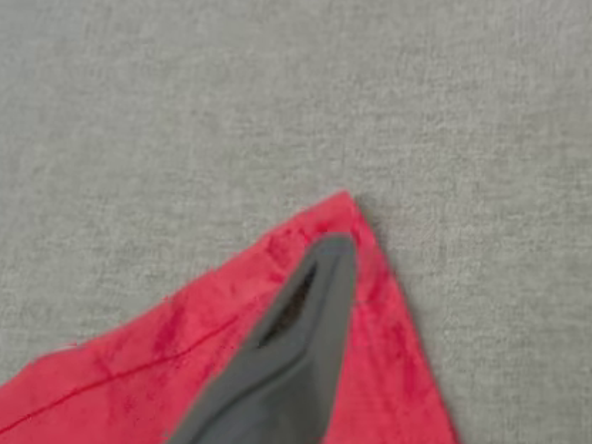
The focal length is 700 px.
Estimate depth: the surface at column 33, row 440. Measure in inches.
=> About 8.9 inches.
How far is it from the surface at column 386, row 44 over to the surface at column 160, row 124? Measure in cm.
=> About 8.6 centimeters.
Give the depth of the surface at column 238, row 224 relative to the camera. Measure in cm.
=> About 23.2 centimeters.
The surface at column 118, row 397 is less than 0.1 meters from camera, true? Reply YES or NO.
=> NO.
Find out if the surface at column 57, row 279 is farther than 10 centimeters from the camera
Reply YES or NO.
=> YES.
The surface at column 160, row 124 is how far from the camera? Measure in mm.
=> About 269 millimeters.
